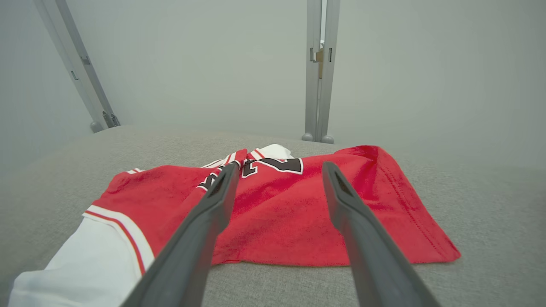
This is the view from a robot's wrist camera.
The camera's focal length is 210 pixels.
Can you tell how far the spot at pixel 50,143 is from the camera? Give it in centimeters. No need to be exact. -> 86 cm.
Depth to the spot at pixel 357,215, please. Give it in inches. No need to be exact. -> 3 in.
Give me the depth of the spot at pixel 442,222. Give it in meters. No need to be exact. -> 0.23 m.
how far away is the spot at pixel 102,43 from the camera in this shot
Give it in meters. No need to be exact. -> 0.84 m.
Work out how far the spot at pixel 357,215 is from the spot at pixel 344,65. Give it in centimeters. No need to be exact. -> 59 cm.
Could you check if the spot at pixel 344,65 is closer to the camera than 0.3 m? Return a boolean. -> False
